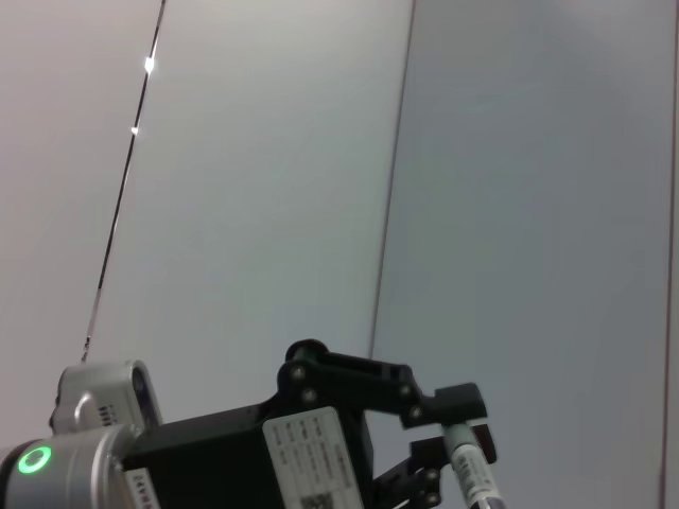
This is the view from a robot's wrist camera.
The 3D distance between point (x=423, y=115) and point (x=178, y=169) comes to 347 mm.
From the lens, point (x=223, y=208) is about 822 mm away.
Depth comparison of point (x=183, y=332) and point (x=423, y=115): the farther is point (x=423, y=115).
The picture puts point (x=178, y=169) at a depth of 805 mm.
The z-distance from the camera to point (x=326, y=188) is 889 mm.
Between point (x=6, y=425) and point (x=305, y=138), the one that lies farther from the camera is point (x=305, y=138).
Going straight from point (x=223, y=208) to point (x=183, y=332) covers 164 mm.
